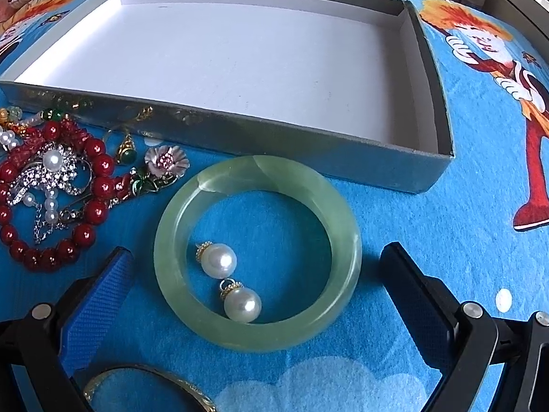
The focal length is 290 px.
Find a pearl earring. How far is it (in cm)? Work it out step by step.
Position in the image: (217, 260)
Opposite edges: (195, 257), (237, 264)
Size in the image = √((237 − 195)² + (264 − 257)²) = 43 px
Real size ≈ 1.6 cm
Distance = focal length × real size ÷ size in the image = 290 × 1.6 ÷ 43 = 10.8 cm
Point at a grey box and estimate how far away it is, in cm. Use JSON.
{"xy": [317, 74], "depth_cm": 17.4}
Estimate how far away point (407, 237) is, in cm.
11.6
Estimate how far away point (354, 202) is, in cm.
12.7
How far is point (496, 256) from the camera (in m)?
0.11
